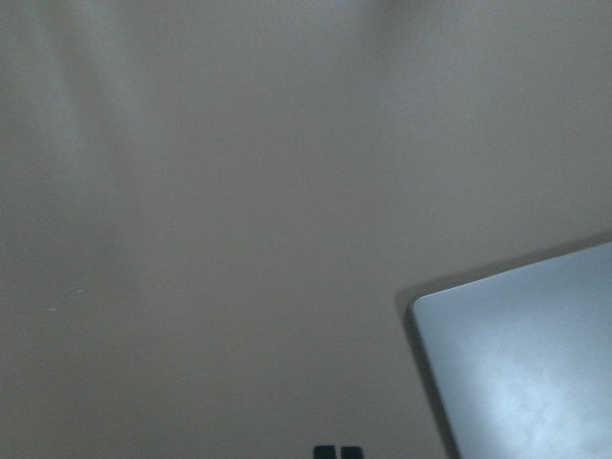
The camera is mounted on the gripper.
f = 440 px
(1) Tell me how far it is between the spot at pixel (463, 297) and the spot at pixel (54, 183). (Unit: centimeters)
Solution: 33.1
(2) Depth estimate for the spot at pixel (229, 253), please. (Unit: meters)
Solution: 0.346
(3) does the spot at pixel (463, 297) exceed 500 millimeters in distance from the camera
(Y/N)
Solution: N.
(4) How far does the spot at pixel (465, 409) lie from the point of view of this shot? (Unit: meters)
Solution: 0.335
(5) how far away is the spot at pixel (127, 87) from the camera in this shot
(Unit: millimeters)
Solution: 359
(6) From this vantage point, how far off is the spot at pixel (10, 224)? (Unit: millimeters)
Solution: 343
